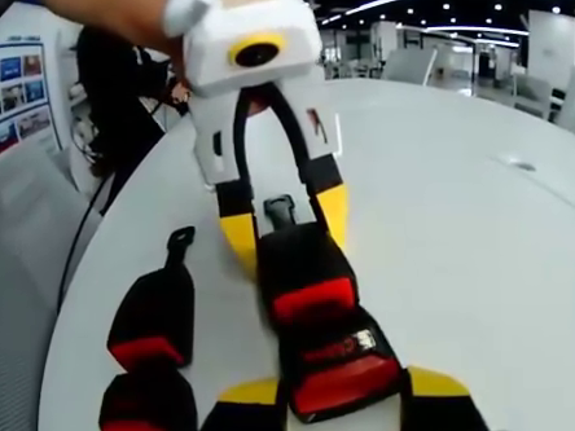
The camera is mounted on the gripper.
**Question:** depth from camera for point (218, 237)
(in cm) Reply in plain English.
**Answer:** I'd say 24.5 centimetres.

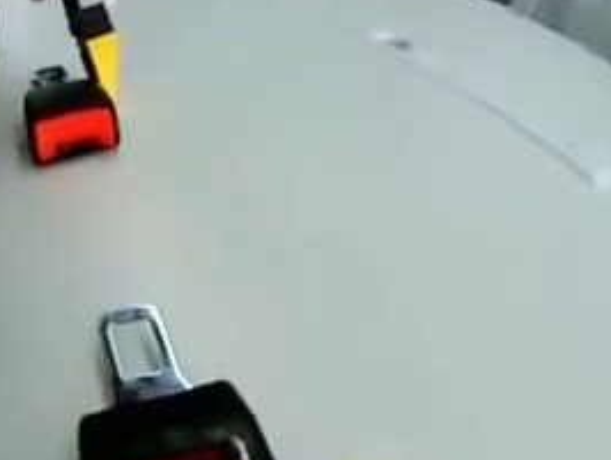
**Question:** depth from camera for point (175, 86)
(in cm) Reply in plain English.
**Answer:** I'd say 33.1 centimetres.

